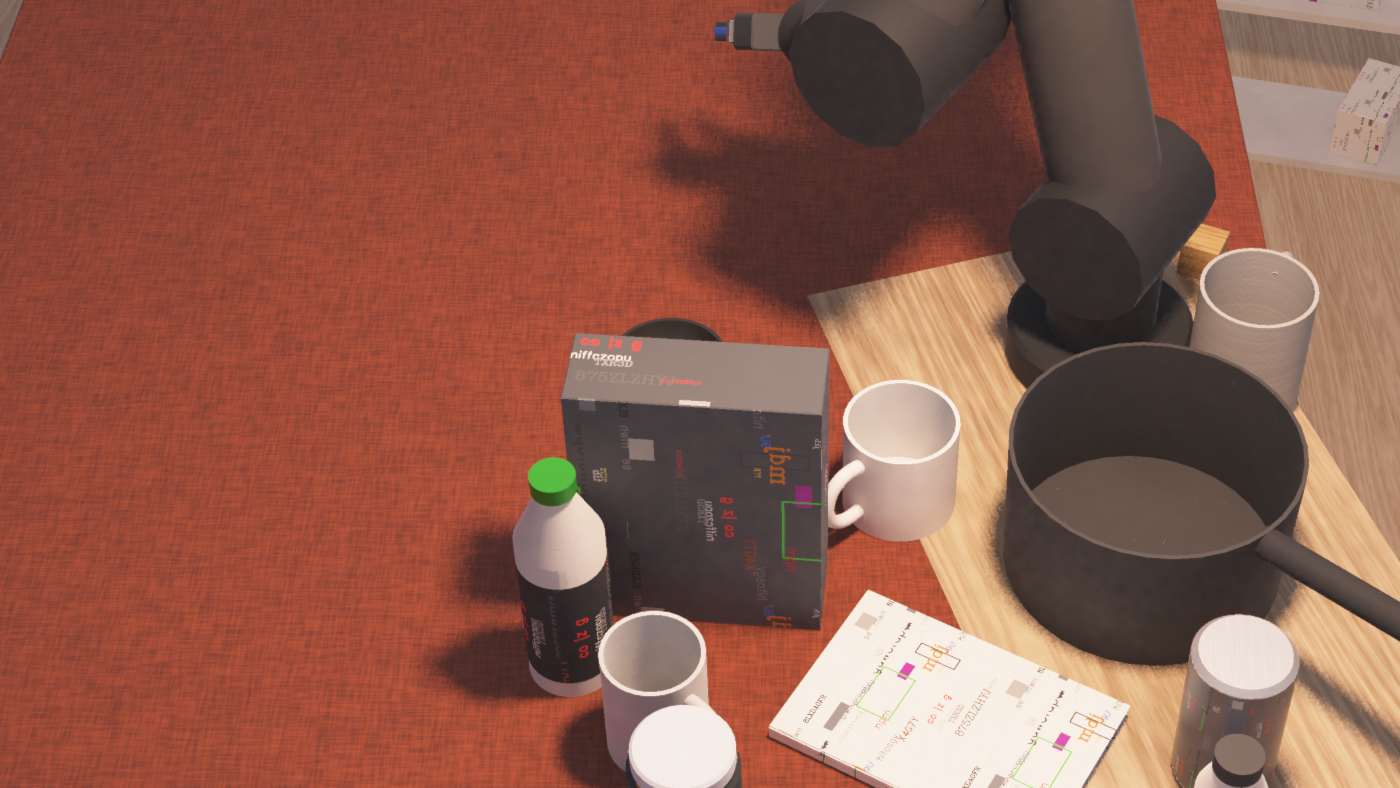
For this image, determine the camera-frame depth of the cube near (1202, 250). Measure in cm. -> Roughly 187 centimetres.
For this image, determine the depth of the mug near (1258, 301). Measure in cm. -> Roughly 179 centimetres.
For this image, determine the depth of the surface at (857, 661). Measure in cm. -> Roughly 162 centimetres.
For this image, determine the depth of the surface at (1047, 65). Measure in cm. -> Roughly 163 centimetres.
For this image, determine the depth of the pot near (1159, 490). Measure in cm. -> Roughly 173 centimetres.
